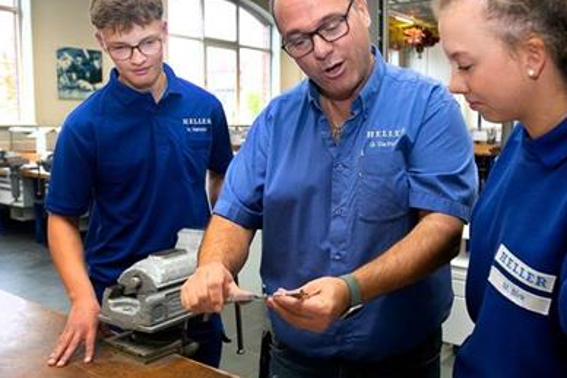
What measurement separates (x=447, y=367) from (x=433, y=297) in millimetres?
1922

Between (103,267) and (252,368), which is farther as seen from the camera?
(252,368)

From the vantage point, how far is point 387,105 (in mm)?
1322

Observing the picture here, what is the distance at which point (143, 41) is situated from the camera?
1609 millimetres

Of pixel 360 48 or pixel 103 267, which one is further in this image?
pixel 103 267

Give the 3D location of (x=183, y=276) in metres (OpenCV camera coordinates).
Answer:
(-0.22, 0.20, 1.40)

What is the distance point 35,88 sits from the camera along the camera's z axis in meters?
7.99

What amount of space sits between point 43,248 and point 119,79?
463cm

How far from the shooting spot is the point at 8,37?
26.0 ft

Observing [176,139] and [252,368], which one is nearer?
[176,139]

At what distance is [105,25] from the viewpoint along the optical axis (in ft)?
5.19

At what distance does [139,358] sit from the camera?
4.48 ft

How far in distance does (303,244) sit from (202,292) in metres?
0.26

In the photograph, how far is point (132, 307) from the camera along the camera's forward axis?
1.38m

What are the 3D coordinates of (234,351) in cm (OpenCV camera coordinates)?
(-25, 85, 324)

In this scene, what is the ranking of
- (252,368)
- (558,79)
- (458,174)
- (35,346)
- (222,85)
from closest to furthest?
(558,79) → (458,174) → (35,346) → (252,368) → (222,85)

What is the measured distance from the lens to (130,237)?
5.74ft

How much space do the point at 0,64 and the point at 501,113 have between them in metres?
8.05

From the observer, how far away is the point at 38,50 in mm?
7971

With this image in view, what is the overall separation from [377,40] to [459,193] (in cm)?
131

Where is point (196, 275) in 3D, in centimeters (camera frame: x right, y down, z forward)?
(-17, 17, 123)

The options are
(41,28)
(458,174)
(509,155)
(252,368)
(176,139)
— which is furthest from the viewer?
(41,28)

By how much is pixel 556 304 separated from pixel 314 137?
71 centimetres
